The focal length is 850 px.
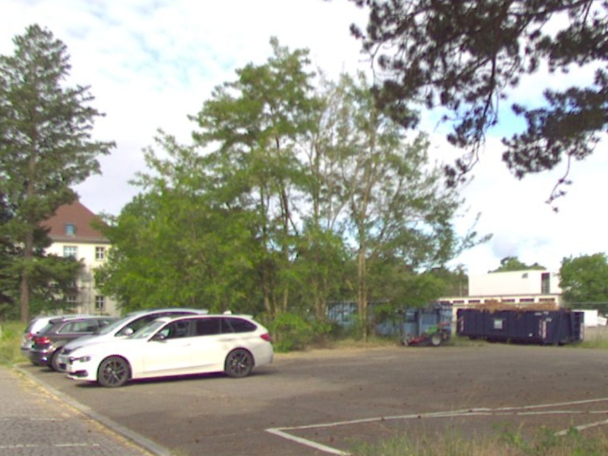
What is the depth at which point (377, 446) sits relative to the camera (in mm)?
9641

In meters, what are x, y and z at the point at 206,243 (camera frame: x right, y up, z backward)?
(-3.05, -0.50, -26.66)

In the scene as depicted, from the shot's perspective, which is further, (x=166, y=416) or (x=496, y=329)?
(x=496, y=329)

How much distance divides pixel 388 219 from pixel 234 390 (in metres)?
13.8

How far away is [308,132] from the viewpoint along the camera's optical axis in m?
28.1

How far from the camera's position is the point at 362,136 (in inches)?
1247

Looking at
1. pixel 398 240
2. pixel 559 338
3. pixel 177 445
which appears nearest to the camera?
pixel 177 445

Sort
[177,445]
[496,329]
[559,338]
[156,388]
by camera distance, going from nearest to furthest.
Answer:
[177,445] → [156,388] → [559,338] → [496,329]

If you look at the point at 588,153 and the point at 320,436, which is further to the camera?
the point at 588,153

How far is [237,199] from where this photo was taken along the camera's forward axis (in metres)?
27.7

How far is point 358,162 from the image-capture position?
3288cm

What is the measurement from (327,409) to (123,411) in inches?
144

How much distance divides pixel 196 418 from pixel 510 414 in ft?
15.9

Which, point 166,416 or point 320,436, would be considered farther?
point 166,416

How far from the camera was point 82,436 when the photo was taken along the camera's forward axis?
1188 cm

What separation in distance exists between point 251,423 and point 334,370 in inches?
412

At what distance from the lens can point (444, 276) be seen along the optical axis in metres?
28.3

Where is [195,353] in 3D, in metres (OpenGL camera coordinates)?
(-2.37, -2.65, -18.34)

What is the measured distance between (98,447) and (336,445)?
3259mm

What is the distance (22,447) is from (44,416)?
4010mm

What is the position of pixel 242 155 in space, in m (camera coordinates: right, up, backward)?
(-2.04, 2.36, -28.92)

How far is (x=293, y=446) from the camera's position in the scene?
9.95 metres

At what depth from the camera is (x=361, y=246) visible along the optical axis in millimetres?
29360
